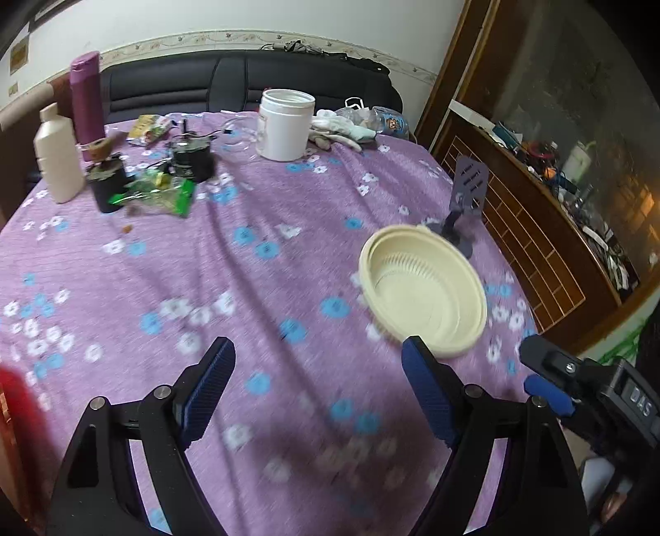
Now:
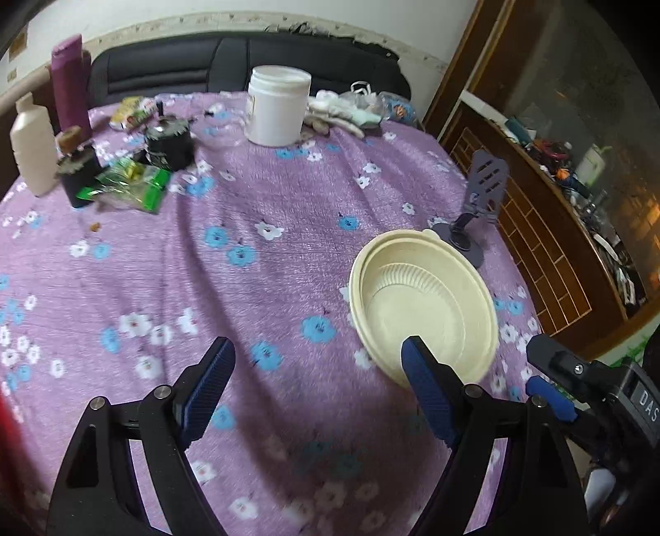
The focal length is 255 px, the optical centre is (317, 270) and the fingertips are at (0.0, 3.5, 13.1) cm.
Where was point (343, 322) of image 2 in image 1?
[355, 301]
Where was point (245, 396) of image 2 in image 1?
[277, 364]
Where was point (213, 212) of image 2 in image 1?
[239, 215]
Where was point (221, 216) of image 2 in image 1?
[246, 219]
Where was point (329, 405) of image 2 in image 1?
[348, 370]
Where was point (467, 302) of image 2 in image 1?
[460, 286]
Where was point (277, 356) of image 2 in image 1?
[302, 330]
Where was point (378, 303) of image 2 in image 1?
[383, 287]
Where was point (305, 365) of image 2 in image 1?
[326, 337]
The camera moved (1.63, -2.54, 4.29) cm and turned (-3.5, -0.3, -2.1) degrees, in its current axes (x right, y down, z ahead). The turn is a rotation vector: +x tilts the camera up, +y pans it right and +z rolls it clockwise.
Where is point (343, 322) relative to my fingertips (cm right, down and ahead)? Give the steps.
In image 1: (355, 301)
Lens distortion: small
With the camera's turn undone = (355, 301) rotated by (3.5, 0.3, 2.1) degrees = (355, 287)
Shift in y = 287 - 322 = -35 px
Pixels from centre = 287 - 270 = 17 px
Depth = (focal length × move down - pixels from centre × move ahead) / shift = (255 × (-2.54) - 17 × 4.29) / (-35) = (-647.7 - 72.93) / (-35) = -720.63 / (-35) = 20.6 cm
Right of the camera = (x - centre x) × depth / focal length = (343 - 317) × 20.6 / 255 = 2.1 cm
Down from the camera = (y - centre y) × depth / focal length = (322 - 270) × 20.6 / 255 = 4.2 cm
Offset = (right, down, depth) - fingertips = (2.1, 4.2, 20.6) - (0.0, 3.5, 13.1) = (2.1, 0.7, 7.5) cm
Is that point where the fingertips would close? no
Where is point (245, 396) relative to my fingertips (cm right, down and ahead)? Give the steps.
In image 1: (277, 364)
Lens distortion: too large to triangulate
Estimated depth ≈ 15.7 cm
Right of the camera ≈ -5.0 cm
Down from the camera ≈ 8.8 cm
Offset = (right, down, depth) - fingertips = (-5.0, 8.8, 15.7) - (0.0, 3.5, 13.1) = (-5.0, 5.3, 2.6) cm
Is that point where the fingertips would close? no
